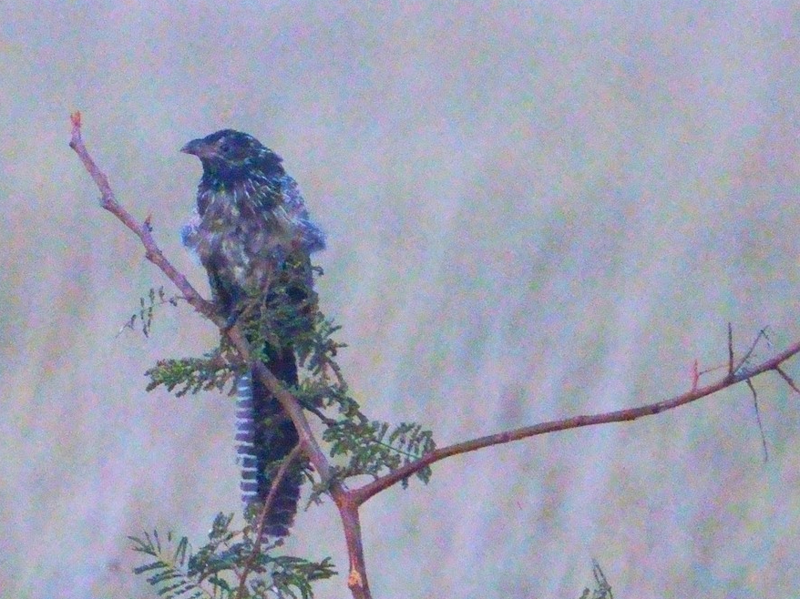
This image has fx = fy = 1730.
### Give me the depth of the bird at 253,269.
1.51 m

